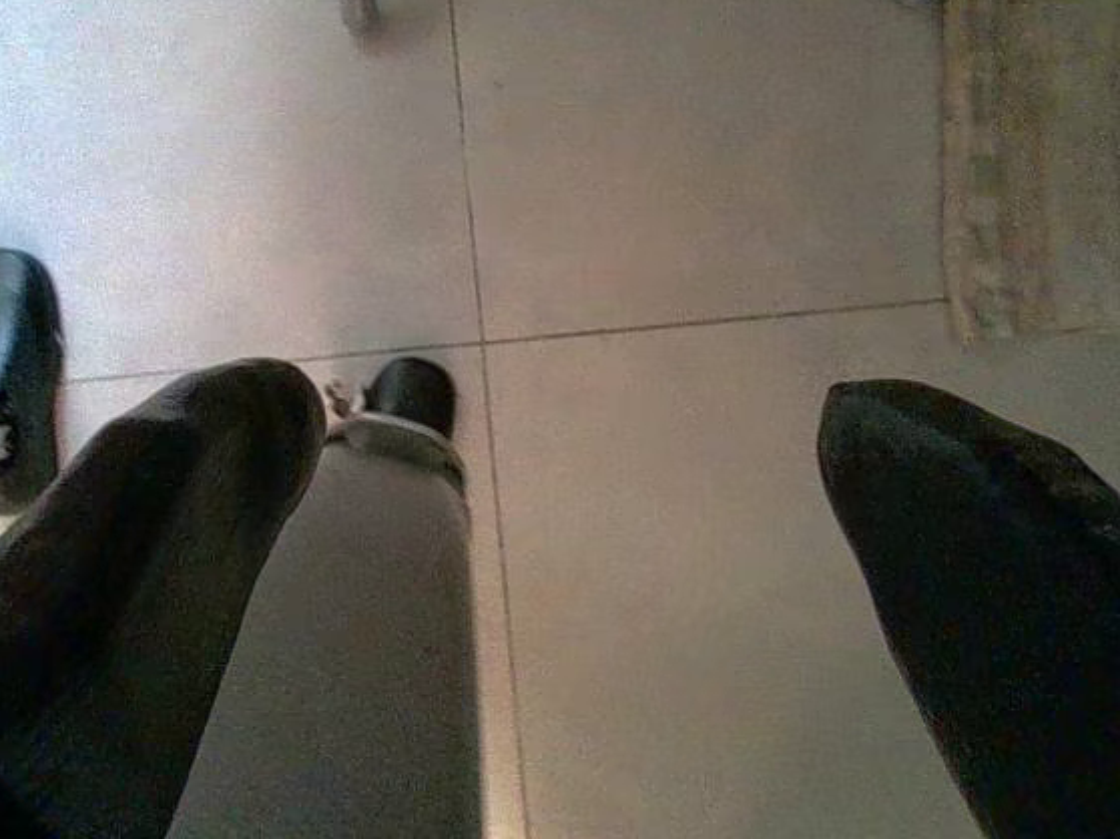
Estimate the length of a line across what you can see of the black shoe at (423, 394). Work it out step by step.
True size ≈ 6.2 cm
Opposite edges: (376, 378), (454, 405)
Size in pixels = √((454 - 376)² + (405 - 378)²) = 83 px
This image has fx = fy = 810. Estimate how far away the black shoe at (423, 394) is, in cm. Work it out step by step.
Distance from the camera = focal length · true size / size in pixels = 810 · 6.2 / 83 = 60.5 cm
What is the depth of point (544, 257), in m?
0.614
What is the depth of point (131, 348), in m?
0.617
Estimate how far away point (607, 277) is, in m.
0.617
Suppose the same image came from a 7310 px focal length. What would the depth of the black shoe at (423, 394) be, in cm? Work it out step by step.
Distance from the camera = focal length · true size / size in pixels = 7310 · 6.2 / 83 = 546.0 cm
